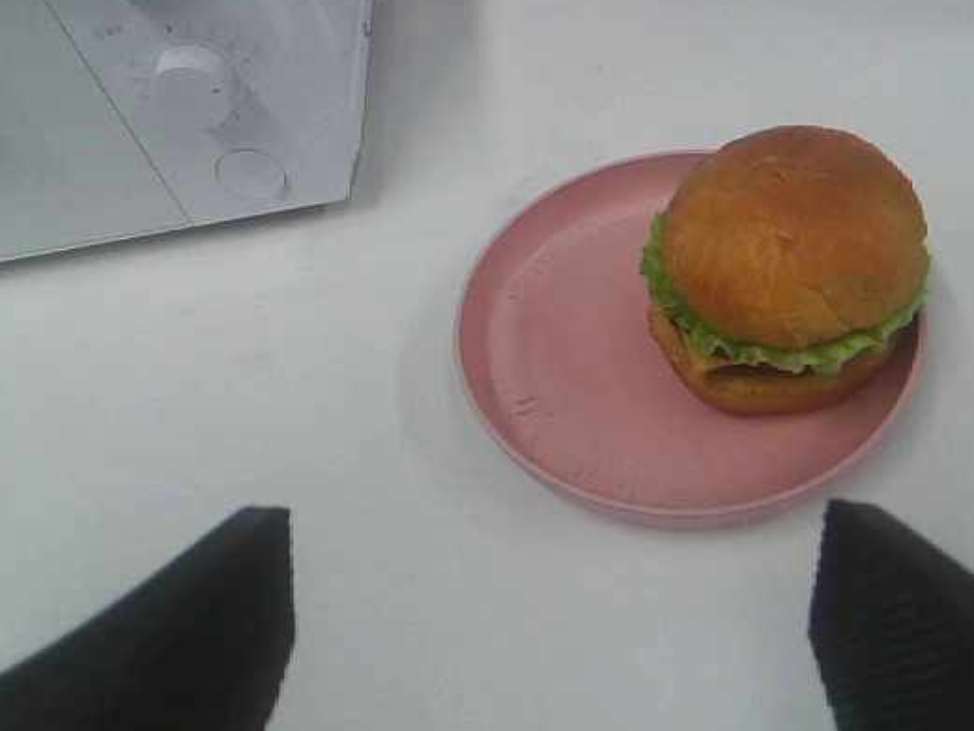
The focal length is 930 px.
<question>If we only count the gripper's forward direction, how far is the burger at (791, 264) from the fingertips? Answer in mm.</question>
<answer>It's 231 millimeters.</answer>
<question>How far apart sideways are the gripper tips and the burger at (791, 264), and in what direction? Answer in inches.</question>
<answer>Approximately 3.7 inches right.</answer>
